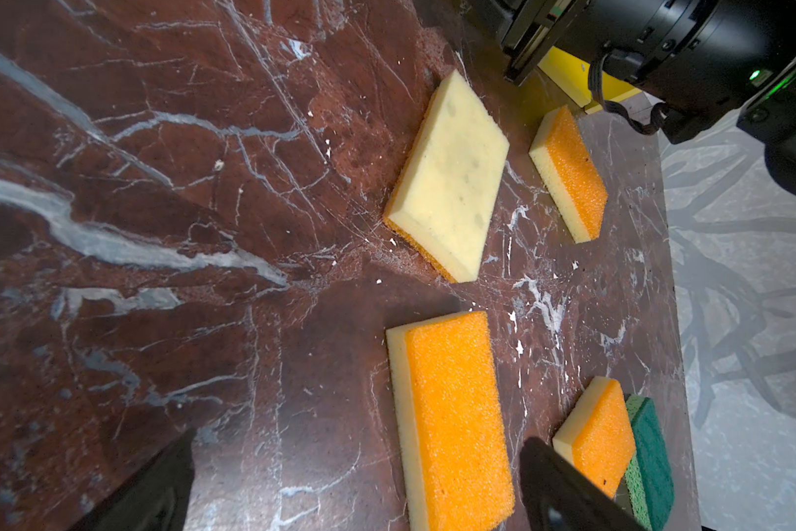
What's the straight-line gap from fingertip to the green-topped sponge located at <649, 480> (centimetres)? Number only.

42.9

In the wrist cam, what up/down offset separates the end effector's pointing axis from the orange sponge located at <458, 480> (centimetres)?

9.0 down

Estimate the left/right move needed to align the gripper with the orange sponge located at <458, 480>. Report lengths in centimetres.

5.7 to the right

How far should I advance the hand so its fingertips are level with the orange sponge located at <458, 480> (centimetres)? Number only.

5.1

